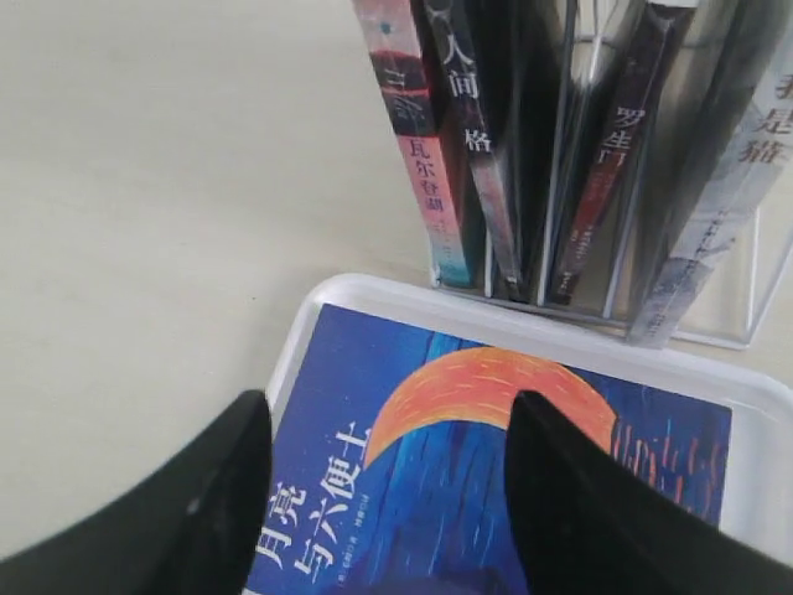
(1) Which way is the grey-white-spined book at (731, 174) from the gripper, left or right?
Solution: Relative to my fingers, the grey-white-spined book at (731, 174) is on my right.
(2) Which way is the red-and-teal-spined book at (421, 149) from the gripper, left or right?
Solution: Relative to my fingers, the red-and-teal-spined book at (421, 149) is on my right.
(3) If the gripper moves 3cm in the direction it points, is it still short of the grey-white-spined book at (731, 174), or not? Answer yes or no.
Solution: yes
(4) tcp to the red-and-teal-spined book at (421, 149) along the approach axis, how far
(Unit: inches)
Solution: Along where the gripper points, the separation between its tips and the red-and-teal-spined book at (421, 149) is 5.0in.
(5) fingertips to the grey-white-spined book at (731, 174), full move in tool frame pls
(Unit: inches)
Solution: Measured from the fingertips in the gripper's frame, the grey-white-spined book at (731, 174) lies 3.9in right, 1.4in up and 3.0in forward.
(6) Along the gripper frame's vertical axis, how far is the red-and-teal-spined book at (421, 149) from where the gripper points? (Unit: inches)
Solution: The gripper's vertical error to the red-and-teal-spined book at (421, 149), expressed in its own frame, is 1.4in up.
